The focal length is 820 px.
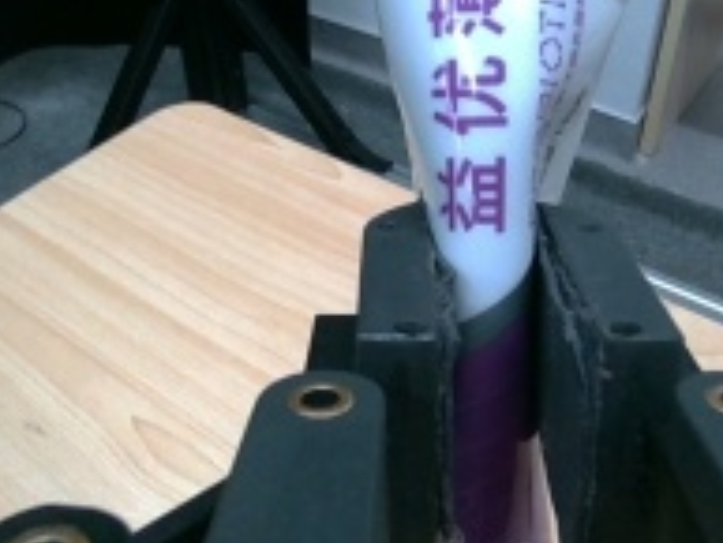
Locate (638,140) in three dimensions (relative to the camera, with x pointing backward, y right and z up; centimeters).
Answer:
(-140.7, 49.3, 23.3)

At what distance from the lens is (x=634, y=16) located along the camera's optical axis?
4.254 ft

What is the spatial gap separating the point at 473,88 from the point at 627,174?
140.0 cm

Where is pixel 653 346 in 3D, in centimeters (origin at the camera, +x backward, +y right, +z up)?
(-7.4, 2.7, -0.7)

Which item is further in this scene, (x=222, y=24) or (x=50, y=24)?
(x=50, y=24)

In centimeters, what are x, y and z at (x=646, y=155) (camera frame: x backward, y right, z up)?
(-142.3, 51.2, 20.9)

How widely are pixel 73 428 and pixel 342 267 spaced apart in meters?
0.137

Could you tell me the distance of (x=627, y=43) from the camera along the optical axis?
4.354ft

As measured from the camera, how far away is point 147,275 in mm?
394

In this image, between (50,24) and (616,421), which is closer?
(616,421)

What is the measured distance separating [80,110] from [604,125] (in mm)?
1008

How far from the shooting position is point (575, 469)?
8.0 cm

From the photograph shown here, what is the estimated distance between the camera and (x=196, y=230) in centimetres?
41.6

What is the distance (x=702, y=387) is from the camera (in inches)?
2.79

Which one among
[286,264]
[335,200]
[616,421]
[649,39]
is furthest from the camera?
[649,39]

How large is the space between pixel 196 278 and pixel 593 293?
1.067ft

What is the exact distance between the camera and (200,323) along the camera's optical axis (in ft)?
1.214

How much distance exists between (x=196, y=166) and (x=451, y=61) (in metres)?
0.384

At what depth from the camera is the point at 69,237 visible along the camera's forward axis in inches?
16.35

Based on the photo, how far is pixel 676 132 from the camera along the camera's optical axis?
1474 mm

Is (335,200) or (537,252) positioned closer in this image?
(537,252)

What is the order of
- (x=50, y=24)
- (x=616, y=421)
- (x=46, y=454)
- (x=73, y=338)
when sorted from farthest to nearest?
(x=50, y=24)
(x=73, y=338)
(x=46, y=454)
(x=616, y=421)

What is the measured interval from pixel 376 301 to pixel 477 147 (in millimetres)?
20
